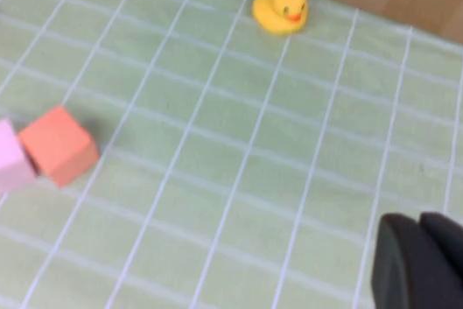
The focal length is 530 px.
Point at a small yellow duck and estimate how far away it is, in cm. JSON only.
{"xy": [280, 6], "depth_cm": 42.2}
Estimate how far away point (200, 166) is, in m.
0.381
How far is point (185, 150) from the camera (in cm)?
38.6
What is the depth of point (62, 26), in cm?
43.6
